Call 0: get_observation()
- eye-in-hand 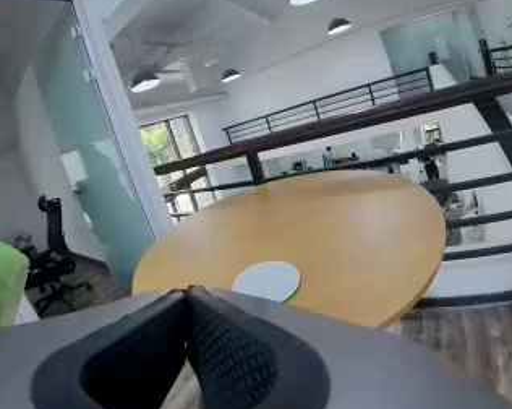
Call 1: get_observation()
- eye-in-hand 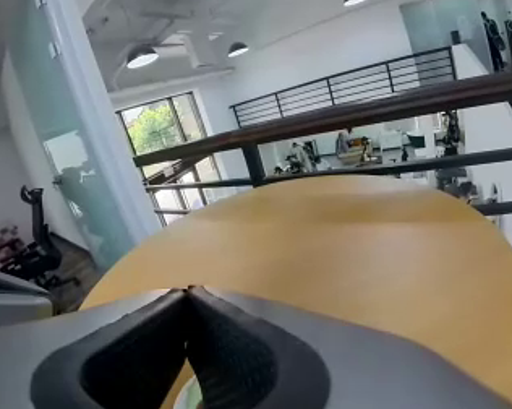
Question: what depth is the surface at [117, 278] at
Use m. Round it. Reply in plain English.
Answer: The camera is 0.6 meters from the surface at [117, 278].

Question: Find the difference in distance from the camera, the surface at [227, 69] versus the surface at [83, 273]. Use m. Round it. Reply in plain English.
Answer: Around 4.5 meters, I think.

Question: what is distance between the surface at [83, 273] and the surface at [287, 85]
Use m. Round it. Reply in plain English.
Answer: Best guess: 6.8 meters.

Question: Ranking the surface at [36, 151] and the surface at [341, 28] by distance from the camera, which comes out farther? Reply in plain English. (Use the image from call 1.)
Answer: The more distant is the surface at [341, 28].

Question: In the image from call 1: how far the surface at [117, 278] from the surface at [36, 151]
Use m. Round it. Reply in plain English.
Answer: Around 2.1 meters.

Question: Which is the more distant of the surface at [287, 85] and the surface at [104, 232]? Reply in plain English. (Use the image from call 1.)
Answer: Probably the surface at [287, 85].

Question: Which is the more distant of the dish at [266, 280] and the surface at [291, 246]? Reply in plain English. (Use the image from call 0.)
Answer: The surface at [291, 246] lies farther out.

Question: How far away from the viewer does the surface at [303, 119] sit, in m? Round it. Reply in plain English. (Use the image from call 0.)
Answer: Roughly 7.2 meters.

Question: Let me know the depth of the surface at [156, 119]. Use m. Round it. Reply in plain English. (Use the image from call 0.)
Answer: Its depth is about 5.7 meters.

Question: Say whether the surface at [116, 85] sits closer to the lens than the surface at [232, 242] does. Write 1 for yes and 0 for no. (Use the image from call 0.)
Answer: 0

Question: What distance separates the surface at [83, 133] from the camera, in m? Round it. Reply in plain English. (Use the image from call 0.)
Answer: The depth is 1.5 meters.

